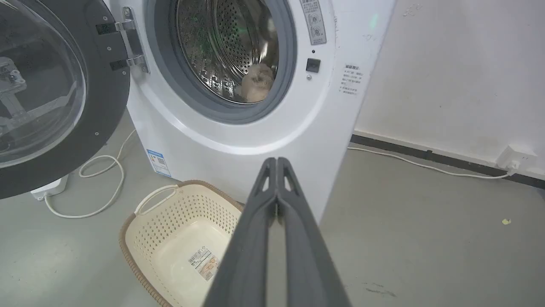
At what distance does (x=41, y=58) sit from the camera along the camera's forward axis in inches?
12.11

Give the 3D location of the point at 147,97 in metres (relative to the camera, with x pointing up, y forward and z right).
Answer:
(0.141, 0.540, -0.325)

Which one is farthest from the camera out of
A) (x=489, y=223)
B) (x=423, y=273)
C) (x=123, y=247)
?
(x=489, y=223)

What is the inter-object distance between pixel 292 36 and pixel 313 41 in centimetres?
3.6

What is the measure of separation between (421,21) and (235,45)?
25.21 inches

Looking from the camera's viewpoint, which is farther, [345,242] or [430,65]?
[430,65]

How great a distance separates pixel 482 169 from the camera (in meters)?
0.844

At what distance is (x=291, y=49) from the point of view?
360mm

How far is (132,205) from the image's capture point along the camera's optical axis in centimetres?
68.1

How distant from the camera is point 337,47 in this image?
1.037 feet

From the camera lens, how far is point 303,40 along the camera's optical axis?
1.135 feet

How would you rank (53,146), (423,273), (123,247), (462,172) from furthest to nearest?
(462,172) → (423,273) → (123,247) → (53,146)

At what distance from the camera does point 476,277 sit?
1.775 feet

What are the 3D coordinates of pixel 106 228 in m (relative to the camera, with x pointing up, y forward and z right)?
(-0.233, 0.616, -0.501)

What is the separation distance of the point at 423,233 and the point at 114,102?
3.079 feet

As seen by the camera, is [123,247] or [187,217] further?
[187,217]

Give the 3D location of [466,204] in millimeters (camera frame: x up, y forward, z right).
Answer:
(-193, 735, 716)

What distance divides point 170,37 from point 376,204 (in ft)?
2.608

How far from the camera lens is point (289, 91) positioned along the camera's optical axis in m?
0.409

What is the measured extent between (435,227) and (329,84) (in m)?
0.645

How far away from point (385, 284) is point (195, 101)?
67.9cm

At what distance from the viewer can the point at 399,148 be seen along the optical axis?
0.921 m

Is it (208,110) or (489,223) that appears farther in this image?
(489,223)
